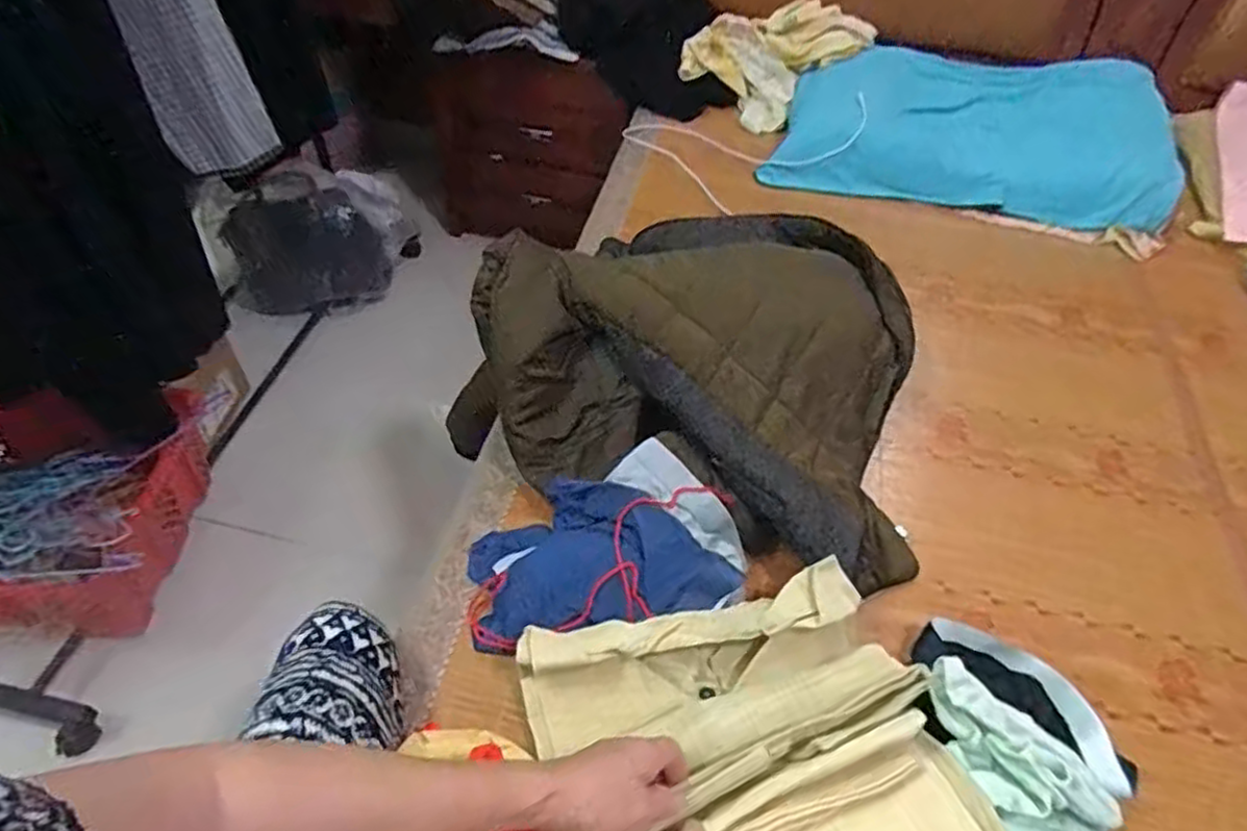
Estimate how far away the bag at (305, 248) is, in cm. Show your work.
Endpoints: (199, 235), (419, 235)
True size ~ 45.8 cm
Size in pixels = 419 - 199 = 220 px
Focal length ~ 730 px
Depth = focal length * true size / size in pixels = 730 * 45.8 / 220 = 152.0 cm
